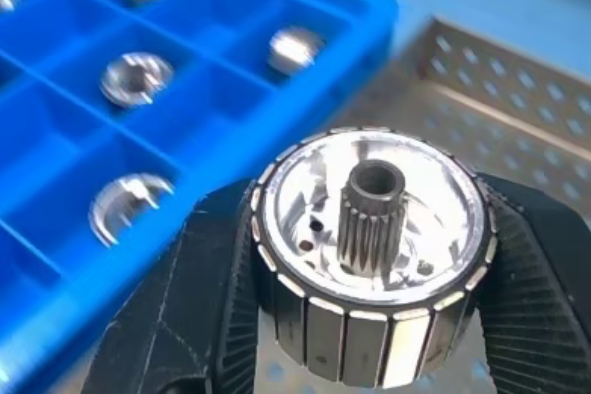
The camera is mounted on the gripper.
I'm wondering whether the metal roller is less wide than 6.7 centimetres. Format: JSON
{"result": true}
